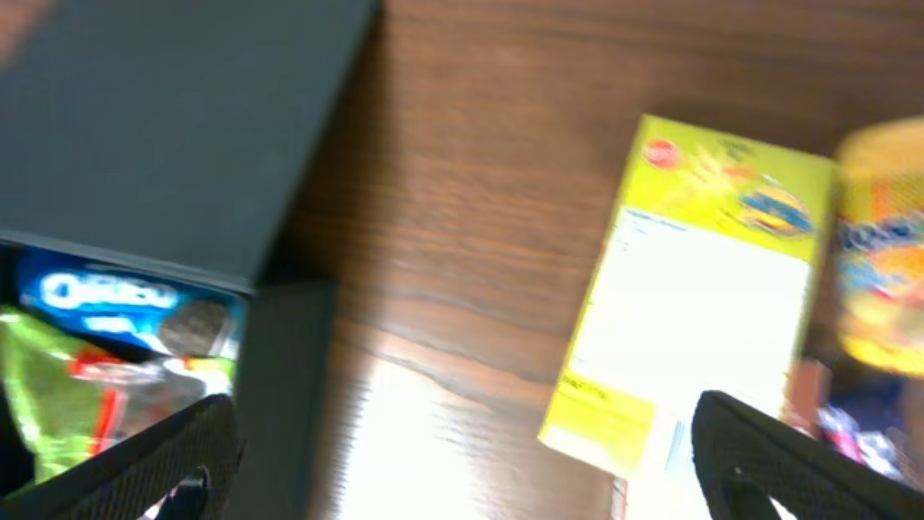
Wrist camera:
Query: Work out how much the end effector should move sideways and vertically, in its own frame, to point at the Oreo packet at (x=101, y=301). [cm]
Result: Move 18.8 cm left and 5.1 cm down.
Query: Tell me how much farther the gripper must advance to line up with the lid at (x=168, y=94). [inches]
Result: Approx. 6.7 in.
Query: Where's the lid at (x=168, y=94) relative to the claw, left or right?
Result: My answer: left.
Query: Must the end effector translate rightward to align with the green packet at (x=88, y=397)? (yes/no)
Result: No
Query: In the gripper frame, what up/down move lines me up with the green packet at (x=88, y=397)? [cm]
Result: You'd move 10.6 cm down.
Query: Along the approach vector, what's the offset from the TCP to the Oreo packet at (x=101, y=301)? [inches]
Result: 5.5 in more.
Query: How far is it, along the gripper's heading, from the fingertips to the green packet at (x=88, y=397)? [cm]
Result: About 12.8 cm.
